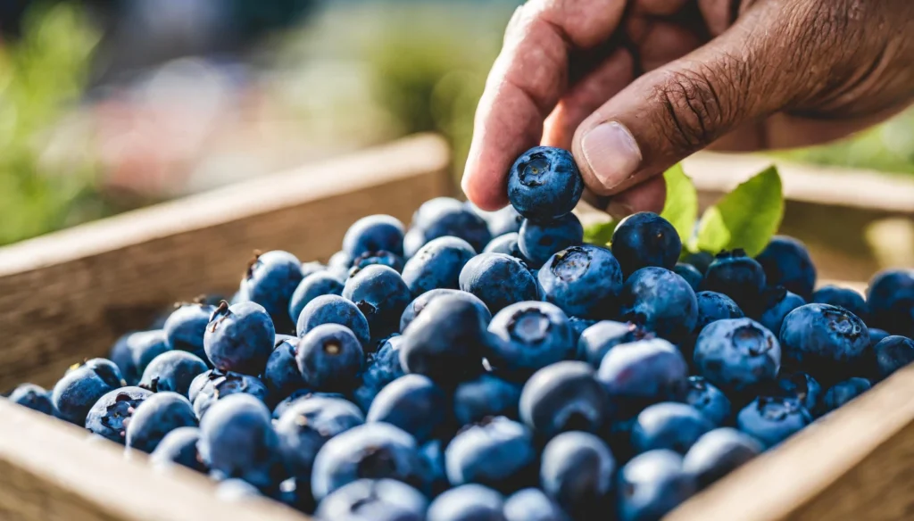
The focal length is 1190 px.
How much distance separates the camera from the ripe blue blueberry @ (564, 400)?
~0.19 m

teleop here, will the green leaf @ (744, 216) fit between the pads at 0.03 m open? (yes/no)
yes

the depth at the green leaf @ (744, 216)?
~0.28 m

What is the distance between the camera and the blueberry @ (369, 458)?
~0.19 m

